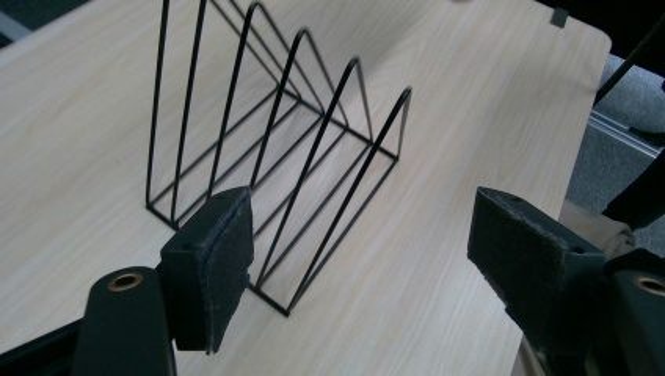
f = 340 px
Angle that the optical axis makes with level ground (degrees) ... 62°
